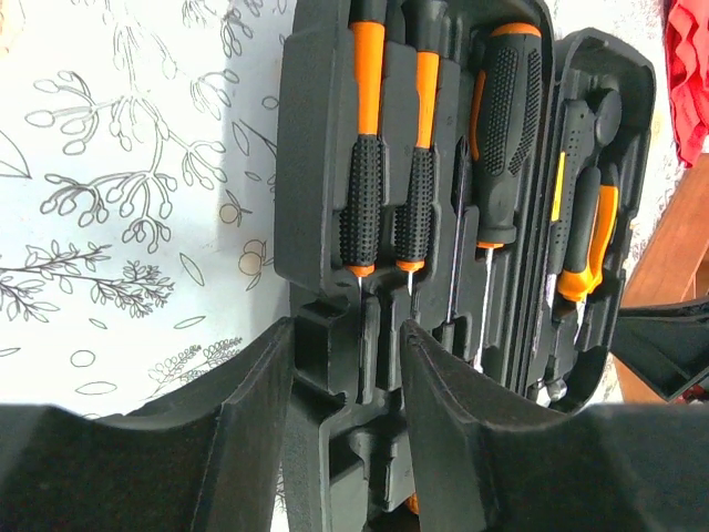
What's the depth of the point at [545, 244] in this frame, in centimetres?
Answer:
24.4 centimetres
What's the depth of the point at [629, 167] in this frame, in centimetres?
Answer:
30.1 centimetres
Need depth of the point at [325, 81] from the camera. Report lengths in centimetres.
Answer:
12.0 centimetres
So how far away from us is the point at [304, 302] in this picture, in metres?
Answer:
0.154 metres
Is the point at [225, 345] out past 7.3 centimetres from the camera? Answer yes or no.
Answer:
yes
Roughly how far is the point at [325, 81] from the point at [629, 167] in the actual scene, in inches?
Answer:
10.7 inches
